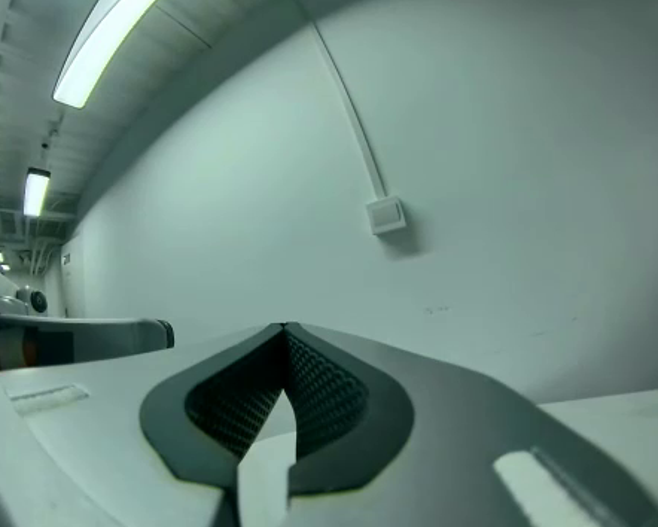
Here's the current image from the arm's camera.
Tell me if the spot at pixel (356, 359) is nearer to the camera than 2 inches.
No.
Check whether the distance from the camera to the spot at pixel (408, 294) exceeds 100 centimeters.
No.
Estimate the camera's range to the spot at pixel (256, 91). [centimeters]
62.8
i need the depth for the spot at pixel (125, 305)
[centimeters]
111.9
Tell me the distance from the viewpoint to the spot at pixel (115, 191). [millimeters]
1061
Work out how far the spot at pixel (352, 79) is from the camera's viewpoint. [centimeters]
51.7
